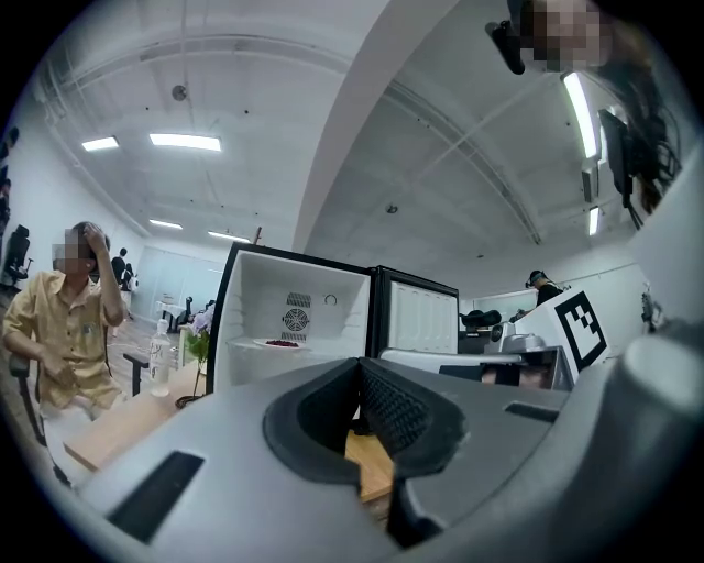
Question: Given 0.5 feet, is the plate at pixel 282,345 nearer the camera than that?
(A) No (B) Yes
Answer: (A)

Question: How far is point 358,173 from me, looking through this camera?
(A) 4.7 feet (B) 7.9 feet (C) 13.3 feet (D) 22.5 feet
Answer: (B)

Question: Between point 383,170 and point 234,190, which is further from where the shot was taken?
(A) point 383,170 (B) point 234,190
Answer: (B)

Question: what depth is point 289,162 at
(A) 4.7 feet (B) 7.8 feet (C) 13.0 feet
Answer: (B)

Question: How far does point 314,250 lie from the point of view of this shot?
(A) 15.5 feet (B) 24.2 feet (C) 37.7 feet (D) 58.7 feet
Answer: (A)

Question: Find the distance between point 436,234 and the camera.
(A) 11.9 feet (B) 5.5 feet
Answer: (A)

